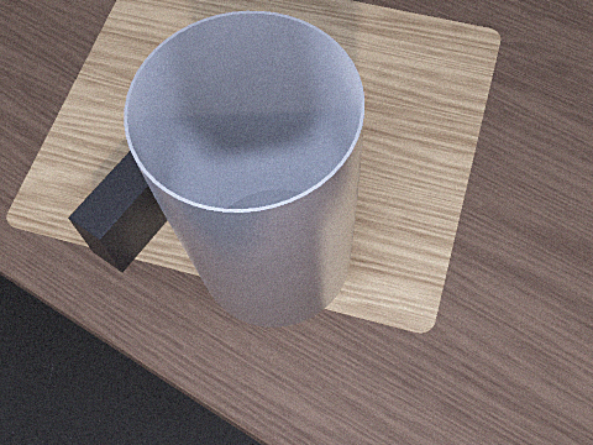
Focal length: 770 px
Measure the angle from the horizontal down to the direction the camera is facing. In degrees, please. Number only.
64
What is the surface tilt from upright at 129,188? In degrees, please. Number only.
90
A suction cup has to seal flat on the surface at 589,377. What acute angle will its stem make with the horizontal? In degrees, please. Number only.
90
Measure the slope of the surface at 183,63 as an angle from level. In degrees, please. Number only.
89
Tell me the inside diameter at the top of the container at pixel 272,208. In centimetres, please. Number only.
12.6
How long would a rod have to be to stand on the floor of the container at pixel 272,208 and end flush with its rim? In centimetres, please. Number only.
20.1
